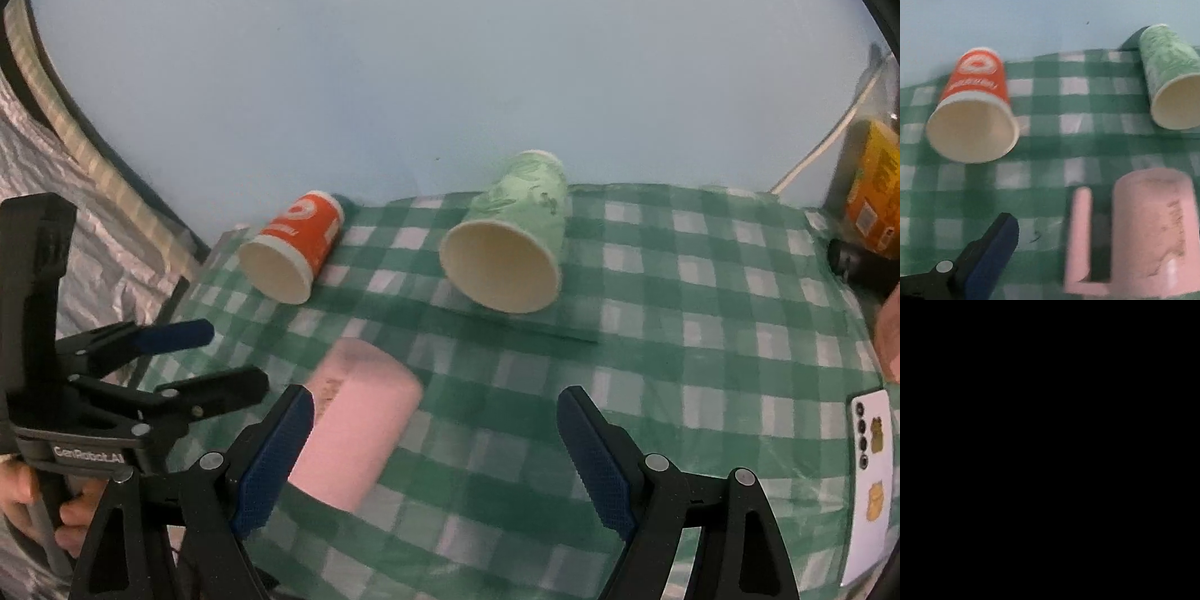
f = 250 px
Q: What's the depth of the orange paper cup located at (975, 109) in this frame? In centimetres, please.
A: 21.1
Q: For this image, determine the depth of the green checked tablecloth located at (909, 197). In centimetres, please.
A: 24.1
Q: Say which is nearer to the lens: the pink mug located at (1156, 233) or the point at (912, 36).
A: pink mug located at (1156, 233)
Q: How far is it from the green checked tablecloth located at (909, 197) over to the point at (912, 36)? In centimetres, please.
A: 19.7
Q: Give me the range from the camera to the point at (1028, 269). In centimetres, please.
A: 20.3
